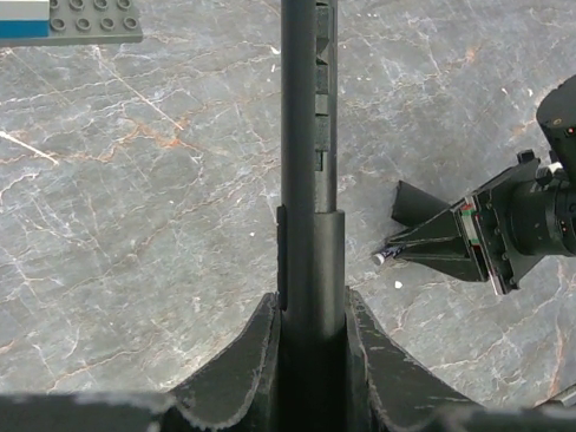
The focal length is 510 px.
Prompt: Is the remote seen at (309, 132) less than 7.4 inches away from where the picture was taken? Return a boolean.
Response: true

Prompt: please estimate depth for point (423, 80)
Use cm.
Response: Its depth is about 51.4 centimetres.

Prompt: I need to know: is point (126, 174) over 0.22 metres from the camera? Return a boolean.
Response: true

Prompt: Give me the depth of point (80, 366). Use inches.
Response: Maybe 12.3 inches.

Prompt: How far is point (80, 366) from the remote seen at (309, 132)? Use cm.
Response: It's about 27.1 centimetres.

